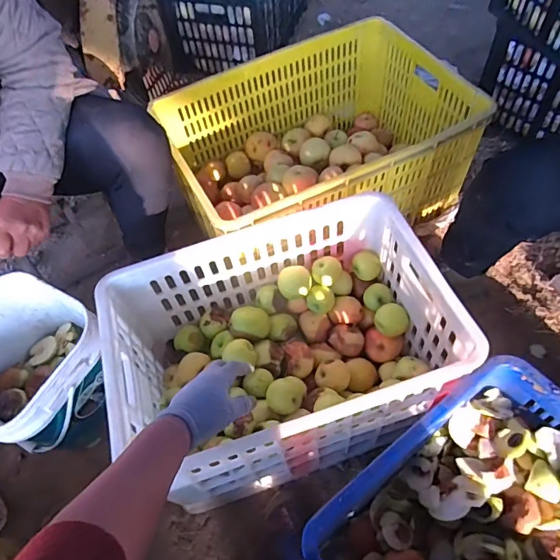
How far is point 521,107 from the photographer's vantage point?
1.183 meters

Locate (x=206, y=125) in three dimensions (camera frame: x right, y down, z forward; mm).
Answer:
(-176, -372, 1084)

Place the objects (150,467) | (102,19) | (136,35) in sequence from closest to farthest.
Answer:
(150,467)
(102,19)
(136,35)

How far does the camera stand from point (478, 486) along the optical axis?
2.138 feet

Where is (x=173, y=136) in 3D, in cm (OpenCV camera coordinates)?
(-25.1, -34.0, 106.1)

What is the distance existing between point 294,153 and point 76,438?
80.6cm

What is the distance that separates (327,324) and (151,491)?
1.678ft

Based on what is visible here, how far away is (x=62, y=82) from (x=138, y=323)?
0.435 metres

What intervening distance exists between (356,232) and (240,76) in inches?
18.53

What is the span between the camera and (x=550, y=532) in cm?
62.2

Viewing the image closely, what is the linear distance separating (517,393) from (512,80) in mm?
858

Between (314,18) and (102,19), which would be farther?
(314,18)

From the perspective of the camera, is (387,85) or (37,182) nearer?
(37,182)

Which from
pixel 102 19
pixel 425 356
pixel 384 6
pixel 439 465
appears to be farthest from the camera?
pixel 384 6

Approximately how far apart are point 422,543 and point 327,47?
3.337 feet

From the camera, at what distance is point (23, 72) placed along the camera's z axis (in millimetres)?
691

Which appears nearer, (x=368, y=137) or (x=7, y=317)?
(x=7, y=317)

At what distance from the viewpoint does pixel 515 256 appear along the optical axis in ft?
3.519

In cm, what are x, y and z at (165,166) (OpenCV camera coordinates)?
(-20.1, -19.8, 78.5)

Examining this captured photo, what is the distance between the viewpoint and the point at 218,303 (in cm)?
90.6

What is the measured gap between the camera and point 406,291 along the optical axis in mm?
822

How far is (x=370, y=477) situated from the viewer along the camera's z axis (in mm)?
606

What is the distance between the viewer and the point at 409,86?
1.089m
